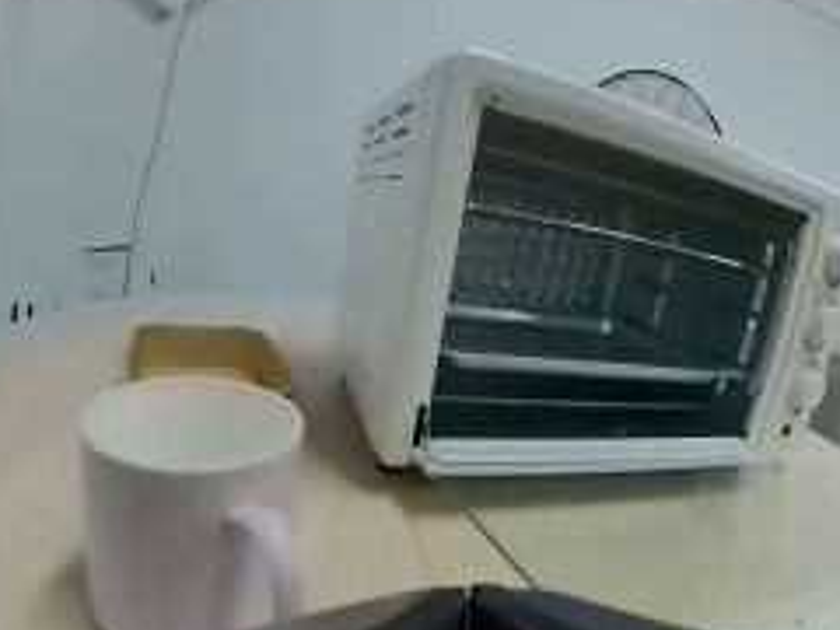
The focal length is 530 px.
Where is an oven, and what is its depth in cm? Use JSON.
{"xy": [596, 285], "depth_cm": 61.9}
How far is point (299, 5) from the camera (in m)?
1.565
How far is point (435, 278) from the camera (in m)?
0.300
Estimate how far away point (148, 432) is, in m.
0.167
